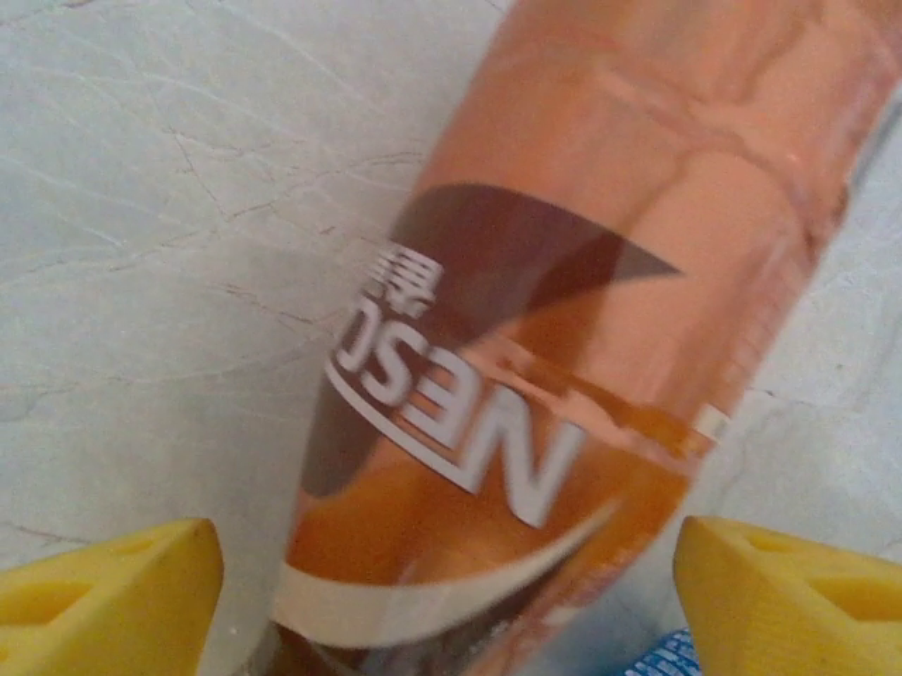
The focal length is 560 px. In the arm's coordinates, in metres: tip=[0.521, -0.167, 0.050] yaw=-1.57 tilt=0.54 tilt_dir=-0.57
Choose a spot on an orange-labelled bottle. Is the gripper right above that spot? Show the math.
Orange-labelled bottle: pixel (564, 310)
Going straight down, the gripper lands at: (447, 549)
Error right in the picture ≈ 0.000 m
Error up in the picture ≈ 0.038 m
Picture right, in the arm's axes = (cos(yaw), sin(yaw)) = (cos(-1.57), sin(-1.57)) = (0.001, -1.000)
Picture up, in the arm's axes = (-sin(yaw), cos(yaw)) = (1.000, 0.001)
Move = error right × picture right + error up × picture up = 0.000 × (0.001, -1.000) + 0.038 × (1.000, 0.001) = (0.038, 0.000) m
Goal = tip + move = (0.521, -0.167) + (0.038, 0.000) = (0.559, -0.167) m
Distance to move = √(0.038² + 0.000²) = 0.038 m
Lined up (within 0.02 m)? 0.038 ≥ 0.02, so no
